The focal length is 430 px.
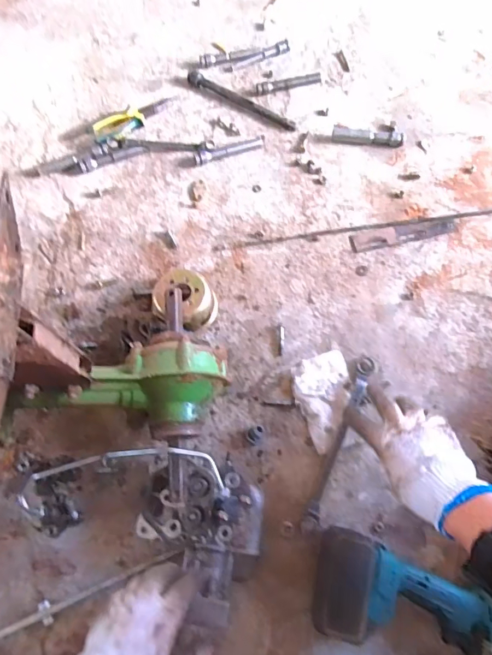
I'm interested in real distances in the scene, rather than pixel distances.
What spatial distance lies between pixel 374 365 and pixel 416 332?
0.302ft

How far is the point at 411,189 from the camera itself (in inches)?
31.54

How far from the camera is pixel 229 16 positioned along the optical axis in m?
0.968

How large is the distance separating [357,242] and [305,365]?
24.6 centimetres

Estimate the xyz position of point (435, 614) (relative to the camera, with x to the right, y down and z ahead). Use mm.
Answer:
(231, 349, 527)

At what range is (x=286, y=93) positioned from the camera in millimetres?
886

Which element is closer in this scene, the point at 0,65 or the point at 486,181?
the point at 486,181

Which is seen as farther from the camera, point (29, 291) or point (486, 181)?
point (486, 181)

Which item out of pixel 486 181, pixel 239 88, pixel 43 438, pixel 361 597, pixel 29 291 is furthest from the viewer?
pixel 239 88

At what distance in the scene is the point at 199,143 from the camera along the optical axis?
2.724 ft

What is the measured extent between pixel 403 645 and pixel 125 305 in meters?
0.613

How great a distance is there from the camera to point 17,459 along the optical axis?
0.625m

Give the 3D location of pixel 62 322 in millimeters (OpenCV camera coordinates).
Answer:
(-297, -8, 703)

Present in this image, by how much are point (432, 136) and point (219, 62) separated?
0.462 meters

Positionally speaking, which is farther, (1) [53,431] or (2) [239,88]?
(2) [239,88]

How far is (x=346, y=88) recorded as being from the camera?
888 millimetres

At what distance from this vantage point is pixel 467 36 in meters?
0.952

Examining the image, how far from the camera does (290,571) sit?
0.583 meters

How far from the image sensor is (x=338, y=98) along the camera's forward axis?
0.878 m

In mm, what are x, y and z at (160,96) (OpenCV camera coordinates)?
(-173, -470, 881)

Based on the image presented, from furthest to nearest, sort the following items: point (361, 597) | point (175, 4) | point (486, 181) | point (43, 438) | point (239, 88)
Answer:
point (175, 4), point (239, 88), point (486, 181), point (43, 438), point (361, 597)

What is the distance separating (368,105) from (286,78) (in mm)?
179

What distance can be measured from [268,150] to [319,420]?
0.515 m
